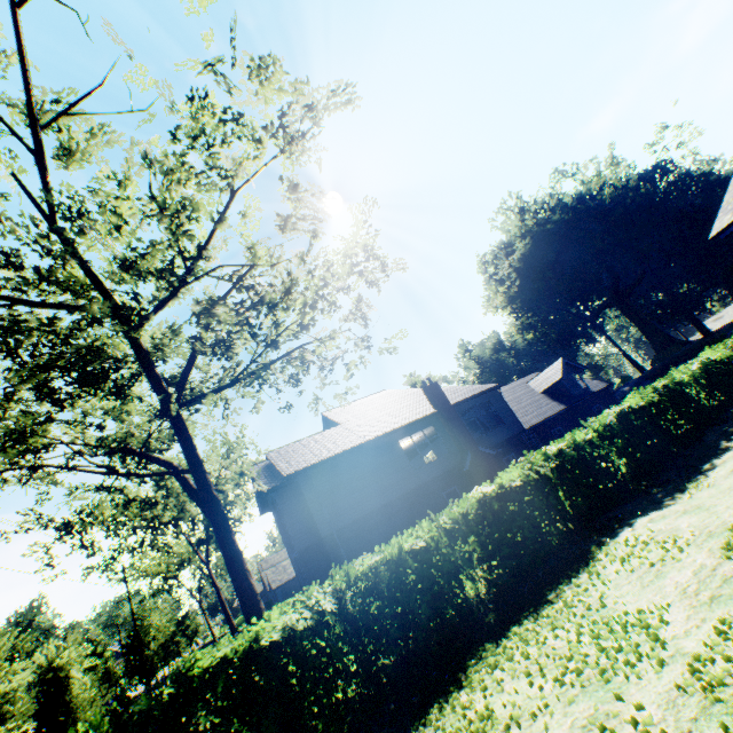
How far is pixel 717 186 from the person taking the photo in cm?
4575

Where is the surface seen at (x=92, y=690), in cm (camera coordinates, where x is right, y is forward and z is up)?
(-1248, 1667, -1472)

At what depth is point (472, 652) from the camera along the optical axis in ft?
24.1

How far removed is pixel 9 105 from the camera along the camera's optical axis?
6.46 meters

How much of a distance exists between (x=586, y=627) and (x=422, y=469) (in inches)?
602

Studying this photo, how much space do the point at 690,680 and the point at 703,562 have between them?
2.78m

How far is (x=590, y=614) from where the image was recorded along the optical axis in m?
6.23

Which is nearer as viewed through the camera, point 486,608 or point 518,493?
point 486,608

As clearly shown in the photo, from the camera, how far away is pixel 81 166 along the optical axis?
7.43m

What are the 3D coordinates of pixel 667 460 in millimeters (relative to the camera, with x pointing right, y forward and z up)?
(10779, 13141, -3388)

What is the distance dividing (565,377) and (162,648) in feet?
151

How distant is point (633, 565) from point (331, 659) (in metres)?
6.43

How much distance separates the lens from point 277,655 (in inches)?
289

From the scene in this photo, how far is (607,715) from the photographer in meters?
4.14

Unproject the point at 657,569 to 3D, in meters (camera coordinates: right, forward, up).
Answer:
(5.12, 6.44, -3.57)

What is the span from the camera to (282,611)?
8.98m

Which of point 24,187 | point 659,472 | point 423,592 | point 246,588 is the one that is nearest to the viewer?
point 24,187

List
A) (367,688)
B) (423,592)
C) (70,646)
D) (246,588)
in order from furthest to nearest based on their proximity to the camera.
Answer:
(70,646) → (246,588) → (423,592) → (367,688)

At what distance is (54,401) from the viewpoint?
7758 millimetres

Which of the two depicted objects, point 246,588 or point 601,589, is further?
point 246,588

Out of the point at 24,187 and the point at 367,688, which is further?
the point at 367,688

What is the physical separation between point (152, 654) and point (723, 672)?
41.2 m

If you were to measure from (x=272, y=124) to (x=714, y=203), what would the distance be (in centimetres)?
6579
